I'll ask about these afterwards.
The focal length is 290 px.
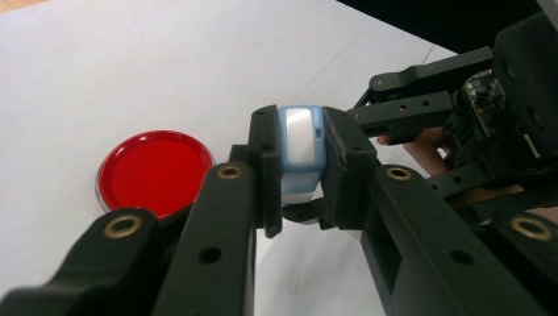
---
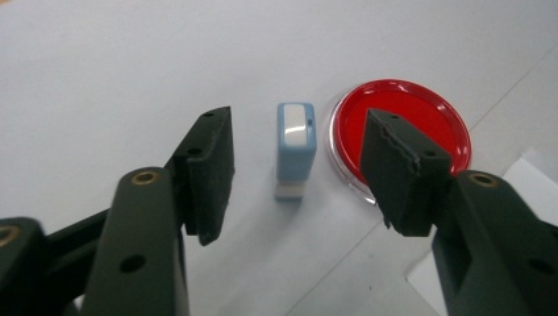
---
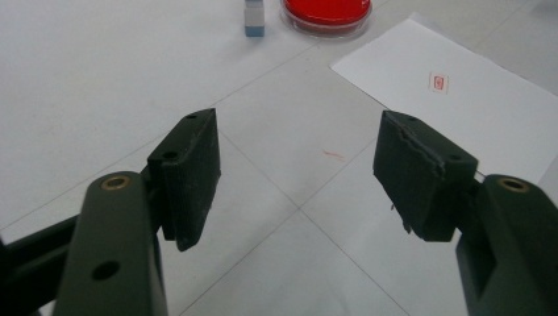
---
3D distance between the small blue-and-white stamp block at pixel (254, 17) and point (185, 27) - 6.1 cm.
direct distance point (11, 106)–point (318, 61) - 21.3 cm.
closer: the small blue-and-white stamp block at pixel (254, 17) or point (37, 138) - Point (37, 138).
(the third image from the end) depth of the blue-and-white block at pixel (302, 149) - 10.3 cm.
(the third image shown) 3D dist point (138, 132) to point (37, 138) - 6.0 cm.
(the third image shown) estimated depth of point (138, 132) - 17.8 cm.
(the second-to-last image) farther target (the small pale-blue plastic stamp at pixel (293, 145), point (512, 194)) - The small pale-blue plastic stamp at pixel (293, 145).
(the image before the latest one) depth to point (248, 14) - 21.5 cm.
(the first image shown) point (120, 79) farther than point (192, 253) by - 21.1 cm.
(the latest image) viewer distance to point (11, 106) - 18.5 cm.
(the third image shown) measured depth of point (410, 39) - 24.0 cm.
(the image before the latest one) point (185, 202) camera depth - 8.2 cm.
